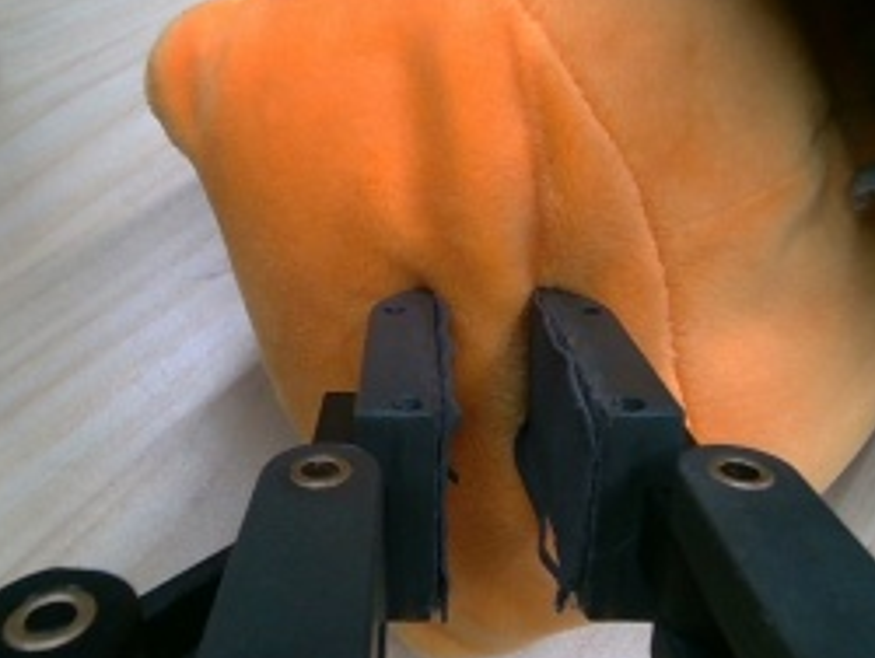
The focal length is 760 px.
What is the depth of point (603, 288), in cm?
10.7
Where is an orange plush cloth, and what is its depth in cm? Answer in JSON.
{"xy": [509, 99], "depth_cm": 11.7}
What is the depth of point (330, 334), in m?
0.115
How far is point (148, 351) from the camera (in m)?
0.164
